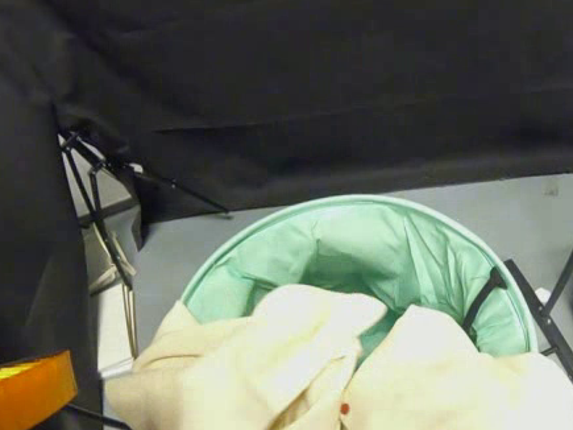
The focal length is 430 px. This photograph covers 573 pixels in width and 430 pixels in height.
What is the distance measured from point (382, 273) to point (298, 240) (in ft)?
0.448

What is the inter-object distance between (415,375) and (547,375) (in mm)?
131

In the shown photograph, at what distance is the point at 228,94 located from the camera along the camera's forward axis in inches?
39.37

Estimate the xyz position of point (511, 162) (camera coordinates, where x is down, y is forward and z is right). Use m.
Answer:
(-0.185, 1.076, 0.636)

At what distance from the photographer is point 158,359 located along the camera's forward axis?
0.435 m

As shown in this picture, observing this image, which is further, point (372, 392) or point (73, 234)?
point (73, 234)

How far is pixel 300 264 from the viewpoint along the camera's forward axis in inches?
22.51

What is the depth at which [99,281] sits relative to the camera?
4.093ft

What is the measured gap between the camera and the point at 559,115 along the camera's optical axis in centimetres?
95.1

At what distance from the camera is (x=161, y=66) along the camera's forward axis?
940mm

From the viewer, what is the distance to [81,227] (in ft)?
4.037

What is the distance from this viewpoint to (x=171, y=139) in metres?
1.123

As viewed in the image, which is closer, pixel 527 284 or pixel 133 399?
pixel 133 399

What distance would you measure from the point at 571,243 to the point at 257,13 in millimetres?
995

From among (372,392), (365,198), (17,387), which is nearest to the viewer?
(17,387)

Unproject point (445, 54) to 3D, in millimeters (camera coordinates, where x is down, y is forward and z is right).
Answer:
(-433, 866, 354)

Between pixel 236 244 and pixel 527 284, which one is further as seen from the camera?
pixel 527 284

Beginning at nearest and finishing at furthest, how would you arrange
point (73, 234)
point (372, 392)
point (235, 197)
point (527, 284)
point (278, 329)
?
point (372, 392), point (278, 329), point (527, 284), point (73, 234), point (235, 197)

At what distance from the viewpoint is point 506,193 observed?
1.094 metres

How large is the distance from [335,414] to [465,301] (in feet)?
0.673

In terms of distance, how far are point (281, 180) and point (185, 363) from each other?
2.843 ft

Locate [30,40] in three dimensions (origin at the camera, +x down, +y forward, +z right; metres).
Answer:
(-0.504, 0.818, -0.638)

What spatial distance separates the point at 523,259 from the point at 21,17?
4.650ft
